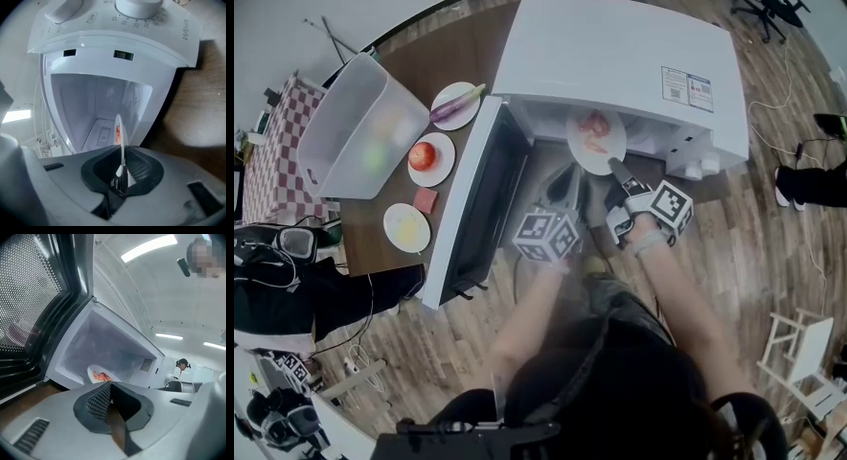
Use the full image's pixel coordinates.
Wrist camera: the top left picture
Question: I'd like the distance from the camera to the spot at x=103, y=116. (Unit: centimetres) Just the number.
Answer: 43.3

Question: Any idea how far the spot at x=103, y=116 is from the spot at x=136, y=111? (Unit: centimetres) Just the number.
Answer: 31.6

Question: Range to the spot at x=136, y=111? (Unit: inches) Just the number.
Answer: 5.4

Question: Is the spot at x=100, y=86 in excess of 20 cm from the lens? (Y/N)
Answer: Y

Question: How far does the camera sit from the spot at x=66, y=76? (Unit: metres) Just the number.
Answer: 0.123

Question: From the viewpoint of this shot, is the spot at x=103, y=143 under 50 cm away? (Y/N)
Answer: Y

